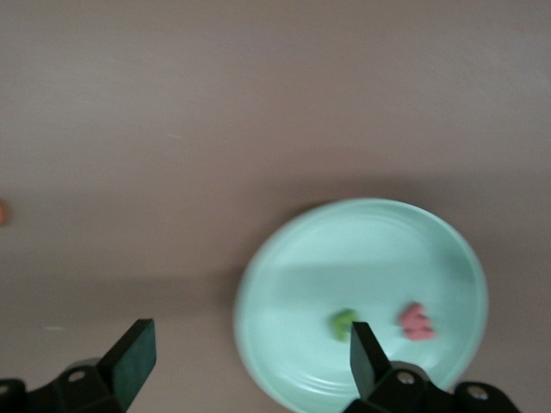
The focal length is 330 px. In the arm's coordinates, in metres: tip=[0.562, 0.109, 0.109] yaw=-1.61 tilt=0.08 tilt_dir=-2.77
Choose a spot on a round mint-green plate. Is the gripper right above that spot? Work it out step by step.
Round mint-green plate: at (372, 257)
Where the gripper would land: (258, 262)
Offset right in the image ≈ 0.093 m
Offset up in the image ≈ -0.003 m
Image right, in the arm's axes = (cos(yaw), sin(yaw)) = (cos(-1.61), sin(-1.61)) = (-0.039, -0.999)
Image up, in the arm's axes = (-sin(yaw), cos(yaw)) = (0.999, -0.039)
Move = offset right · image right + offset up · image up = 0.093 · (-0.039, -0.999) + (-0.003) · (0.999, -0.039) = (-0.007, -0.093) m
Target = tip + move = (0.562, 0.109) + (-0.007, -0.093) = (0.555, 0.016) m
Distance to move = √((-0.007)² + (-0.093)²) = 0.093 m
Lined up (within 0.02 m)? 0.093 ≥ 0.02, so no
